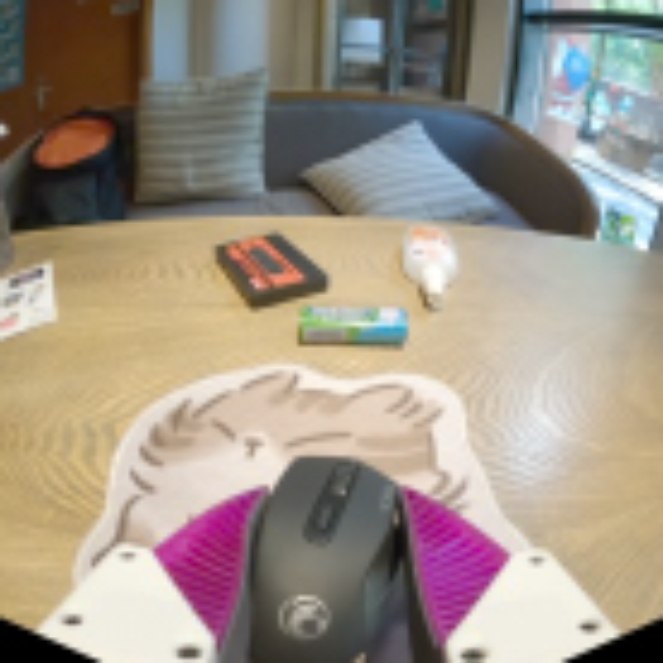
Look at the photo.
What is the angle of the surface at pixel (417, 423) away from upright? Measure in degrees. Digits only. 88
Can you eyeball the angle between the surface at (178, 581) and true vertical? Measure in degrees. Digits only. 56
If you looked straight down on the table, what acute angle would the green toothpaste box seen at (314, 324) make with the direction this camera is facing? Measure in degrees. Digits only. 88
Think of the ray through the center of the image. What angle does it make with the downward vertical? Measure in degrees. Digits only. 54
